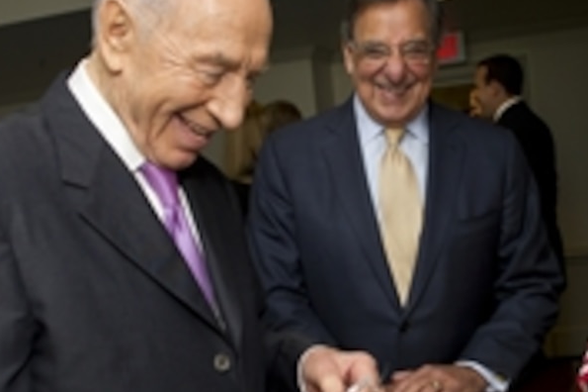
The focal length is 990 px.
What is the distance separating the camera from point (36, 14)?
659cm

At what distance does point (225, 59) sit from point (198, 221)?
0.29 meters

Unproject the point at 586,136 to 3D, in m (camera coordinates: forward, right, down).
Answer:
(8.85, 2.61, -0.53)

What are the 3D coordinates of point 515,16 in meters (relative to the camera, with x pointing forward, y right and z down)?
(8.71, 1.93, -1.56)

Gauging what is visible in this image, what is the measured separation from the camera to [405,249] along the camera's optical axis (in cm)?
219

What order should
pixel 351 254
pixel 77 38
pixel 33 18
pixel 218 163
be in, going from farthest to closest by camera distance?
pixel 218 163 → pixel 77 38 → pixel 33 18 → pixel 351 254

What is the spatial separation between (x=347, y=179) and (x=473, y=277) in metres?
0.35

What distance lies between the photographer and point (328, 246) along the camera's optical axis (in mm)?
2180

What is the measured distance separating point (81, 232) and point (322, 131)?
1.15m

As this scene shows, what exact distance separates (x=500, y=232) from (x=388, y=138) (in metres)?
0.33

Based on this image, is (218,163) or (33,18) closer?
(33,18)

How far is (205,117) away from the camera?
1.31 m

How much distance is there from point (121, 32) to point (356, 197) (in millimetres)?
1027

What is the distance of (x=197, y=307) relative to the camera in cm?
126

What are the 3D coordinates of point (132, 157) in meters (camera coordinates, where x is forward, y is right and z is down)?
(1.33, -0.21, -0.05)

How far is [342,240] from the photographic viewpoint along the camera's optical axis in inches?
85.4

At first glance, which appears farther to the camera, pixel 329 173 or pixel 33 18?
pixel 33 18

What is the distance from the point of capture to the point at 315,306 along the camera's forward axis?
224cm

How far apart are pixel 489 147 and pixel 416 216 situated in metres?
0.23

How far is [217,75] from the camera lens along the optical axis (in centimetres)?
126

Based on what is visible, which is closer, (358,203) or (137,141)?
(137,141)

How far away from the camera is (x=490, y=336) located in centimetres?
205

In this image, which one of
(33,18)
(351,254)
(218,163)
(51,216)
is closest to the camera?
(51,216)
